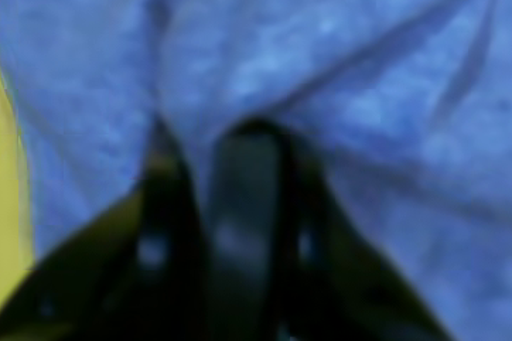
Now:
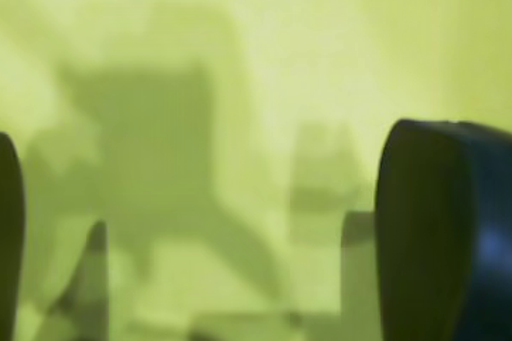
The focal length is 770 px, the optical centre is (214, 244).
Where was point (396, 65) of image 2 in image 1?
out of view
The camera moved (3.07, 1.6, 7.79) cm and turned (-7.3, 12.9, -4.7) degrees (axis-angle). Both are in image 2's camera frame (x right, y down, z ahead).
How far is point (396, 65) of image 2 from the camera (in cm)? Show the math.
Same point in image 1: out of view, so can't triangulate
Estimated depth ≈ 18.5 cm
